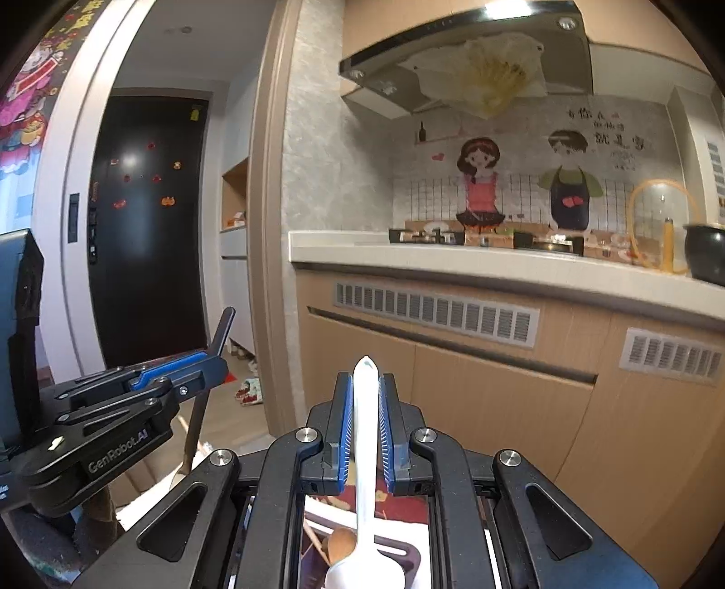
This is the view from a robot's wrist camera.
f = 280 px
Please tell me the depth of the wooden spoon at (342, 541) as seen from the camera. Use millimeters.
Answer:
Depth: 171 mm.
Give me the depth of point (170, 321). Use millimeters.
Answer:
That's 1881 mm.
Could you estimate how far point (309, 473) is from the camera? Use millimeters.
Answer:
70 mm.
